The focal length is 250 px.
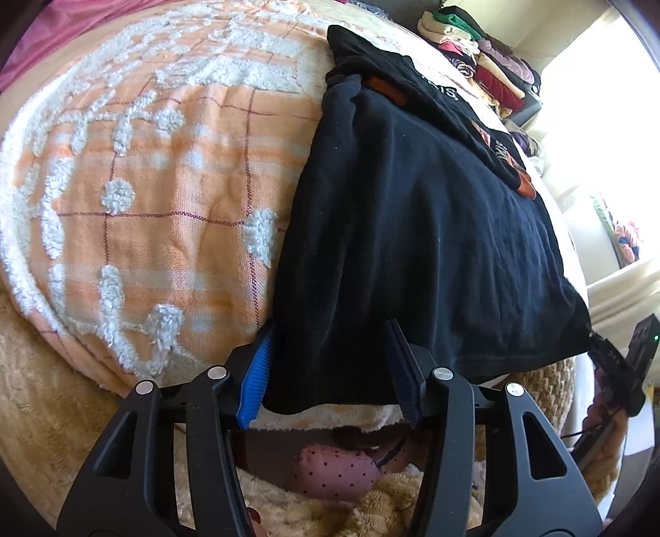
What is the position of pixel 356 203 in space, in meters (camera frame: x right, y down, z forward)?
(0.012, -0.028, 0.116)

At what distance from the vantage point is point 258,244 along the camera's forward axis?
10.0cm

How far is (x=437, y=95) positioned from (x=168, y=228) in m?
0.349

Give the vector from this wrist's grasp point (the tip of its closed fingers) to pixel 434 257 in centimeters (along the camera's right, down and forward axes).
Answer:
(5.8, -3.8, 0.2)

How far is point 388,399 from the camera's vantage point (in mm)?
108

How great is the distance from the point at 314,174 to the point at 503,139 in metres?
0.442

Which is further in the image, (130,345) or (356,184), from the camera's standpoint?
(356,184)

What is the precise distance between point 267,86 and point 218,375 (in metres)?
0.173

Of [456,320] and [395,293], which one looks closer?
[395,293]

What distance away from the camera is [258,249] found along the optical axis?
0.327 feet

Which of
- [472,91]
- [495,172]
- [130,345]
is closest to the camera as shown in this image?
[130,345]

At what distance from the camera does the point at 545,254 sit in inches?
9.81

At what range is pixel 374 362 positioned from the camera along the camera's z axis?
4.27 inches

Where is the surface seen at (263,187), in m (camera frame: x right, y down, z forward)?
(-0.030, -0.034, 0.109)

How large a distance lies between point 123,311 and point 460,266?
186 millimetres

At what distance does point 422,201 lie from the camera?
0.476 feet

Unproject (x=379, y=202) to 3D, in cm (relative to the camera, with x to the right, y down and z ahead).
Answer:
(2.4, -2.9, 11.8)

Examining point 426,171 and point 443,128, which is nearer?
point 426,171

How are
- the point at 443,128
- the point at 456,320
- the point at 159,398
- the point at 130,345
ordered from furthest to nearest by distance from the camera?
the point at 443,128
the point at 456,320
the point at 130,345
the point at 159,398

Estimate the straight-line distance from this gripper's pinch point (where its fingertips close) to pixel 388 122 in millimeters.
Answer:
131

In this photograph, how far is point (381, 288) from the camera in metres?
0.117

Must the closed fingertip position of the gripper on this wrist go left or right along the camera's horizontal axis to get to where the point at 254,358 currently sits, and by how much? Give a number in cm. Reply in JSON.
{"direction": "left", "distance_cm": 2.5}

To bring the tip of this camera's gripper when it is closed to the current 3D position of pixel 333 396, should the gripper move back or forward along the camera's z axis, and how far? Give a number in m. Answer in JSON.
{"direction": "back", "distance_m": 0.028}

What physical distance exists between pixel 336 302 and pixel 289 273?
0.074ft

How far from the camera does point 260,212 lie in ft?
0.343

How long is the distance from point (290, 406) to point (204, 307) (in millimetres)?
54

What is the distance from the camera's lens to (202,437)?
1.72 inches
